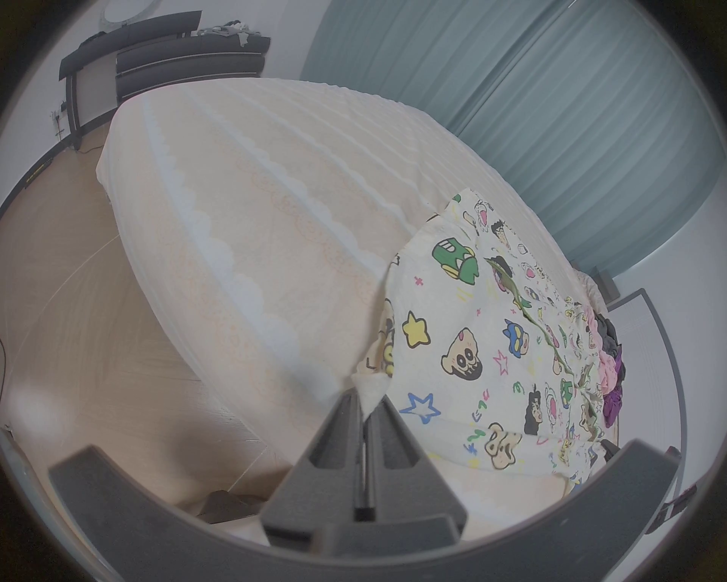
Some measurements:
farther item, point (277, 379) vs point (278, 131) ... point (278, 131)
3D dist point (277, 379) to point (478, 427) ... 5.3 in
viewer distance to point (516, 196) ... 31.3 in
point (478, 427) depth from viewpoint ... 4.2 in
